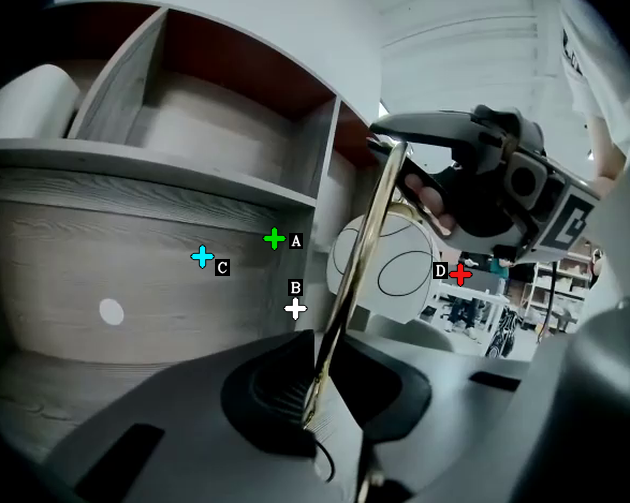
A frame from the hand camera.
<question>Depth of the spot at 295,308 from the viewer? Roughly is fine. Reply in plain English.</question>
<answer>26cm from the camera.</answer>
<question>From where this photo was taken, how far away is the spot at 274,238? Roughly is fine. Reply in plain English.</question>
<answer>Roughly 35cm.</answer>
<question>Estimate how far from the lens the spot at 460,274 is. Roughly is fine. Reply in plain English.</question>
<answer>154cm.</answer>
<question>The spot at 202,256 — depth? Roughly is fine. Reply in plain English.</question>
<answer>Maybe 26cm.</answer>
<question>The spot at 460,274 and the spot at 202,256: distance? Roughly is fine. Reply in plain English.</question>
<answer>About 235cm apart.</answer>
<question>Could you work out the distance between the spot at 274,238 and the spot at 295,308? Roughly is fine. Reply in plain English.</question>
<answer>approx 16cm</answer>
